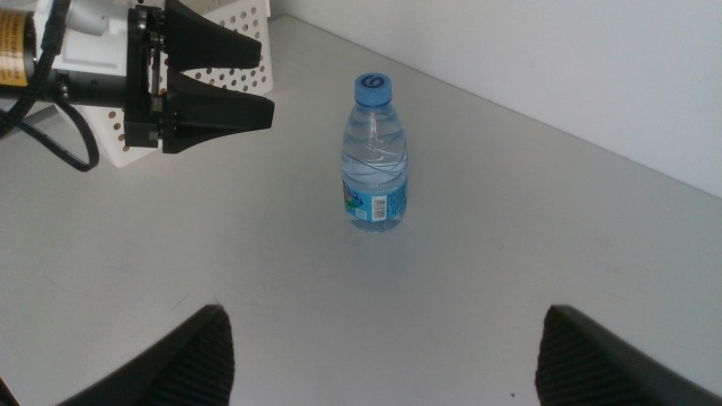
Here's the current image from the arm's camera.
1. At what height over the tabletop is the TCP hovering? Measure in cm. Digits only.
29.6
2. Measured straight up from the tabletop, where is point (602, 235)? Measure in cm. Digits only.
0.0
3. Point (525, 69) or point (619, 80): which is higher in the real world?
point (619, 80)
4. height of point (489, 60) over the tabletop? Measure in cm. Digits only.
5.9
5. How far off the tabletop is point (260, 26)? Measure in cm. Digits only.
10.0
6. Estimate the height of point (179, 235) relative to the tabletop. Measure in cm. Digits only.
0.0
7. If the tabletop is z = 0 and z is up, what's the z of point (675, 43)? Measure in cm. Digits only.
15.0
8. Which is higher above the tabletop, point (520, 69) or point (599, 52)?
point (599, 52)
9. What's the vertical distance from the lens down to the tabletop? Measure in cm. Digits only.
40.3
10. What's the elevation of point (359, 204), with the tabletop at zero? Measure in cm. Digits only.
5.4
